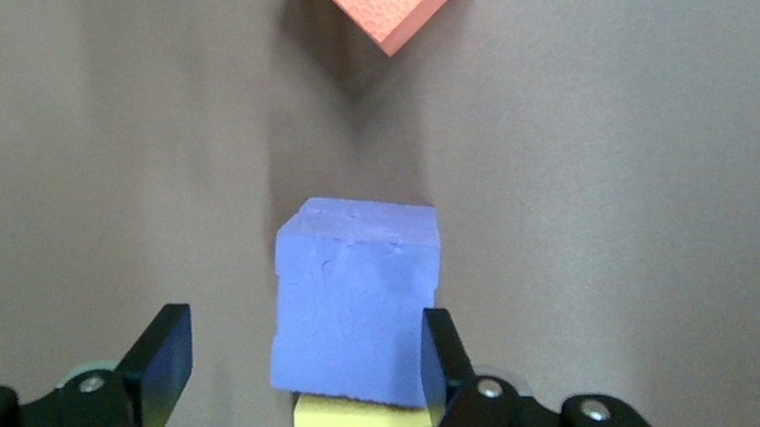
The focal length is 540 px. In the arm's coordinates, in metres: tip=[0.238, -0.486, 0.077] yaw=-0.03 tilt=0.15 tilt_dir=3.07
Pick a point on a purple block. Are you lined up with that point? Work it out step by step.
Purple block: pixel (358, 262)
Where the gripper would land: (319, 318)
Error right in the image: about 0.013 m
Error up in the image: about 0.020 m
Image right, in the arm's axes = (cos(yaw), sin(yaw)) = (cos(-0.03), sin(-0.03)) = (1.000, -0.030)
Image up, in the arm's axes = (-sin(yaw), cos(yaw)) = (0.030, 1.000)
Move = error right * image right + error up * image up = 0.013 * (1.000, -0.030) + 0.020 * (0.030, 1.000) = (0.014, 0.020) m
New position = tip + move = (0.238, -0.486) + (0.014, 0.020) = (0.252, -0.466) m
Distance to move = sqrt(0.014^2 + 0.020^2) = 0.024 m
Lined up (within 0.02 m)? 0.024 >= 0.02, so no
